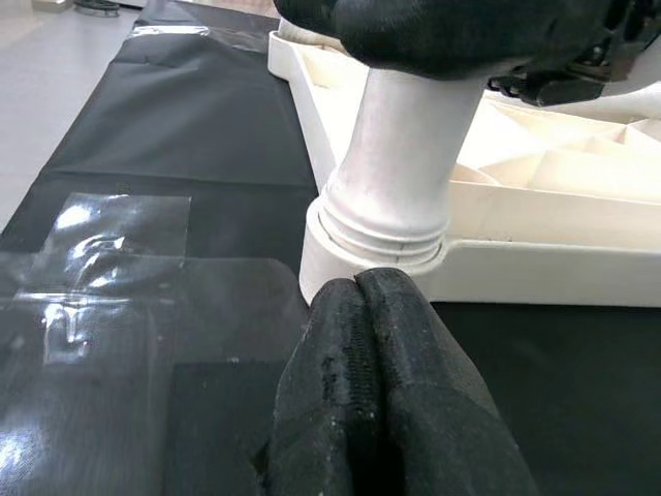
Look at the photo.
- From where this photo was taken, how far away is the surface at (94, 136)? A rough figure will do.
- 11 in
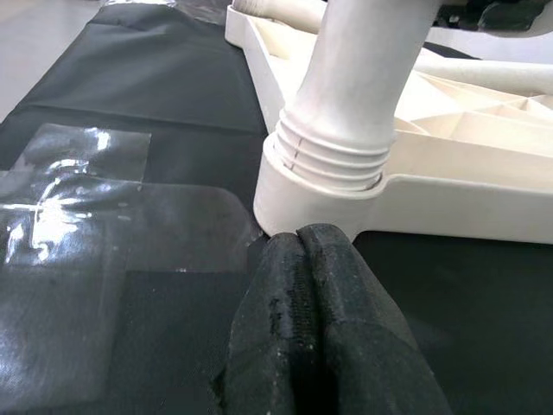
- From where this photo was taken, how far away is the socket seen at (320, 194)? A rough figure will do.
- 6 in
